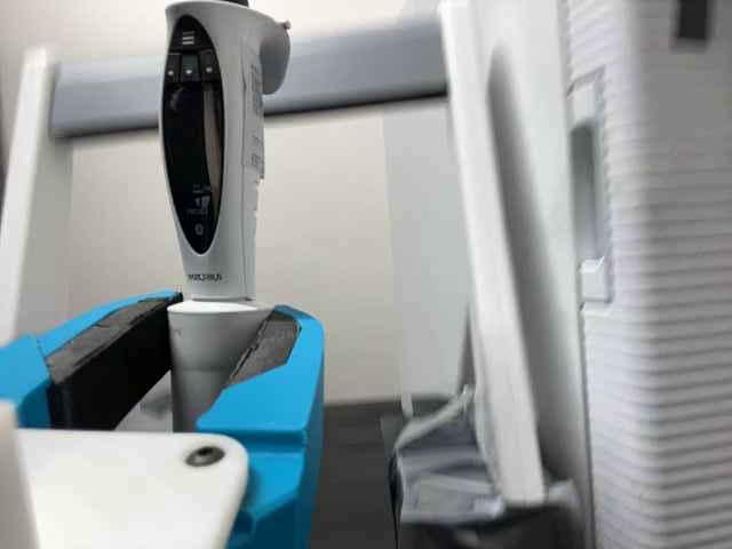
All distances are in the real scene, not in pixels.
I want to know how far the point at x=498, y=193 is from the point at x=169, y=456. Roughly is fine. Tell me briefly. About 23cm apart.
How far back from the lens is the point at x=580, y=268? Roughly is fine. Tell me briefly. About 26cm.
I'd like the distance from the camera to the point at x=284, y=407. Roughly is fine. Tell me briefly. I'd say 8cm.
